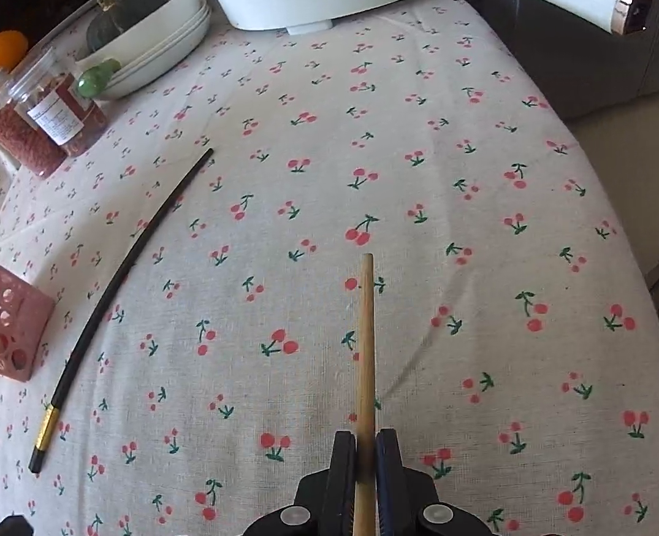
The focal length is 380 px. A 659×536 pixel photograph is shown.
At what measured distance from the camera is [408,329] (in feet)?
0.50

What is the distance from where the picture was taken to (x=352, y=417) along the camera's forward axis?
0.14m

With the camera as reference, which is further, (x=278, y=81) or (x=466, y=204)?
(x=278, y=81)

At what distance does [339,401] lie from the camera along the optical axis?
14.4 centimetres

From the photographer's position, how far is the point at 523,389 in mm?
125

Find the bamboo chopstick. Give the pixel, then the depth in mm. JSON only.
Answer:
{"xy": [365, 344], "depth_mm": 138}

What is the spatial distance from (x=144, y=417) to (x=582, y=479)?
19.9 cm

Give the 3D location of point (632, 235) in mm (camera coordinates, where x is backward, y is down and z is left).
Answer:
(-453, -79, -465)

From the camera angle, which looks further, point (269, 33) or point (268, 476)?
point (269, 33)

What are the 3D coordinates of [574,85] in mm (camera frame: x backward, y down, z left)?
(-467, -321, -373)

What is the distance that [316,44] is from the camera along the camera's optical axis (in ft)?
0.96

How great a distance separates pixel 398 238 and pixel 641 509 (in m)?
0.16

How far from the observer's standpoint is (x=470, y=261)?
0.16m

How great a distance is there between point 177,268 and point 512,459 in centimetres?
19.1

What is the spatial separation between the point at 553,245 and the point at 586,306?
0.109ft

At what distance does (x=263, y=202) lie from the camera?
21.0 cm

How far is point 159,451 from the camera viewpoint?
0.15m

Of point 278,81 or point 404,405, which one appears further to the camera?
point 278,81
